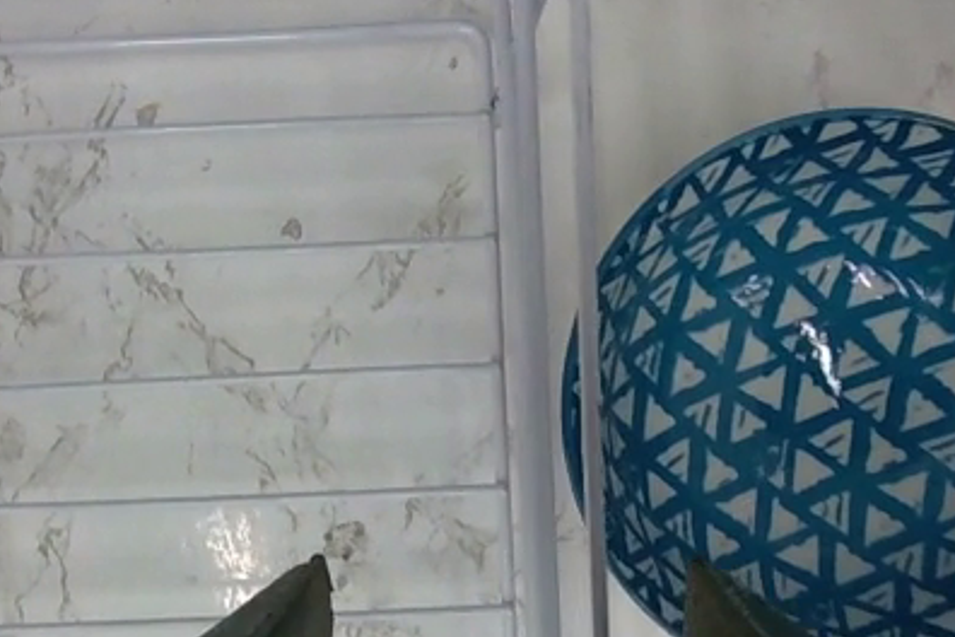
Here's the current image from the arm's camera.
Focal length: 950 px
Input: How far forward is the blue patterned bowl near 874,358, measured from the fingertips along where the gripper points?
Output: 0.087 metres in the pointing direction.
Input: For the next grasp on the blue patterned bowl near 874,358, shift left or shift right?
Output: Looks like right.
